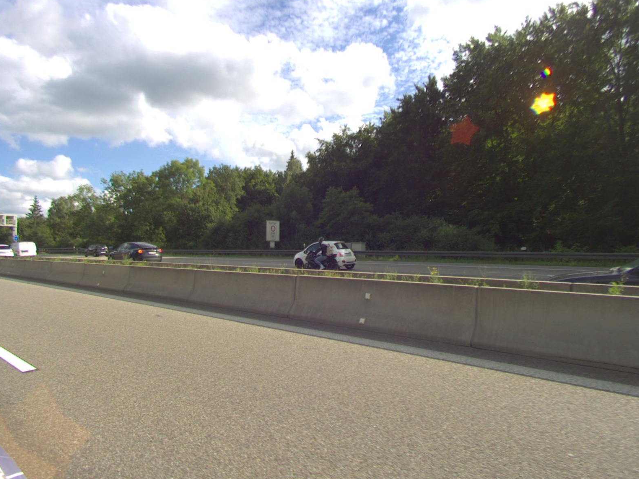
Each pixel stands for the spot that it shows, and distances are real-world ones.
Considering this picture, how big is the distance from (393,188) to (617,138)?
20293 millimetres

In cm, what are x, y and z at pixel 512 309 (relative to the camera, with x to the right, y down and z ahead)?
(257, 91, 552)

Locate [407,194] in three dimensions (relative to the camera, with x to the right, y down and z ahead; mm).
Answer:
(9277, -4600, 43240)

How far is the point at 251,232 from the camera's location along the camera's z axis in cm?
4760

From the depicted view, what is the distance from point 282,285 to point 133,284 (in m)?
6.28

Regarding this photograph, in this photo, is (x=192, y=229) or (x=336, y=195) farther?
(x=192, y=229)

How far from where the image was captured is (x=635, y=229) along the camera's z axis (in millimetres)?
34416

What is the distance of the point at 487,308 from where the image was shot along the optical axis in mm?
5738

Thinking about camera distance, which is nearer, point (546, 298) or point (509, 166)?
point (546, 298)

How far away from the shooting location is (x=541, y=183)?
3582cm

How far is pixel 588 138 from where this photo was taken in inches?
1137

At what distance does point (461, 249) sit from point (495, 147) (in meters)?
12.8

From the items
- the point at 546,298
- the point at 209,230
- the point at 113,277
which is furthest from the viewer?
the point at 209,230

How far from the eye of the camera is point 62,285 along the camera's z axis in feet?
49.0

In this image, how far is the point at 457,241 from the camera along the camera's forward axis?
104 feet

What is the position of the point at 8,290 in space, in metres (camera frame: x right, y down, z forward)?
(-10.60, 1.69, 13.42)

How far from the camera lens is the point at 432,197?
44887 millimetres

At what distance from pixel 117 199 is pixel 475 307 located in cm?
7697

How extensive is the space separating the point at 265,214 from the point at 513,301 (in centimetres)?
4270

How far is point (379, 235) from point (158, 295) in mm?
27865

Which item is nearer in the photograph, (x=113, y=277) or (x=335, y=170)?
(x=113, y=277)

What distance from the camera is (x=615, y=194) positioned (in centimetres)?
3559

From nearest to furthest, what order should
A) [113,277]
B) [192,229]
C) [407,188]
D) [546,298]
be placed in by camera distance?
[546,298] < [113,277] < [407,188] < [192,229]
